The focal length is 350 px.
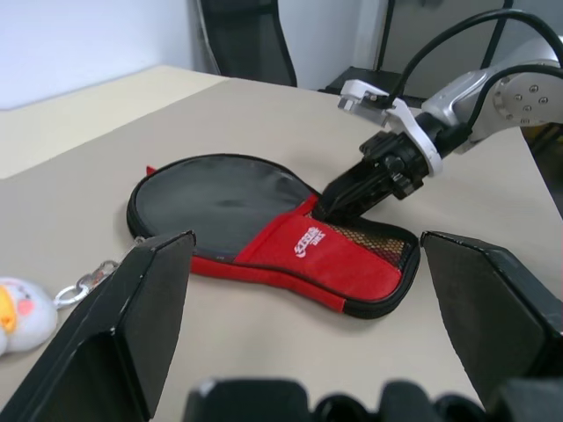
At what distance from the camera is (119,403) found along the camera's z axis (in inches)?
2.49

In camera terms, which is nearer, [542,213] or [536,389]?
[536,389]

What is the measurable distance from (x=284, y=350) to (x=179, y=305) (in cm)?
15.9

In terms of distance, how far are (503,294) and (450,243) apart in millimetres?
23

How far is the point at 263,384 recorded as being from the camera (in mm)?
51

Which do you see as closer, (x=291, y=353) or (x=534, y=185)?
(x=291, y=353)

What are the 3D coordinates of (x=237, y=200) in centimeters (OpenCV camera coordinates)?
(-4.4, -1.2, 35.7)

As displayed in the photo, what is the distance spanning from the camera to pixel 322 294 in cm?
25.7

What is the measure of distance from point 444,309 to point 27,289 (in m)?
0.24

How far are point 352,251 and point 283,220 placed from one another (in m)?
0.07

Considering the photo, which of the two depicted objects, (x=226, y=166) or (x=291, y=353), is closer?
(x=291, y=353)

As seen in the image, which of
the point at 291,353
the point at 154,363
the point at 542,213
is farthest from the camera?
the point at 542,213

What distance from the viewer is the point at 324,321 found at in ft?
0.82

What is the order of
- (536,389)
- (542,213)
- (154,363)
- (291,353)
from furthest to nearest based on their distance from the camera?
1. (542,213)
2. (291,353)
3. (154,363)
4. (536,389)

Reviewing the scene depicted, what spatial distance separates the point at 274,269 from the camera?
0.27m

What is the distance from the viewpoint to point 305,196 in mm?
367

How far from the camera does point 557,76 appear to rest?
0.769 feet

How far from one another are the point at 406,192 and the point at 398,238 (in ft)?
0.14

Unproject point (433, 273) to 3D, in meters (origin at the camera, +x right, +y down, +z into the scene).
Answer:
(0.044, 0.018, 0.100)

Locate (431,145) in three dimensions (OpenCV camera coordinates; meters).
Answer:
(0.125, -0.056, 0.287)

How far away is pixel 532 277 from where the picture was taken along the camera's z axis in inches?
2.67

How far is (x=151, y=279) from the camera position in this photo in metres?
0.07

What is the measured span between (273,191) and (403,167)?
14.0cm
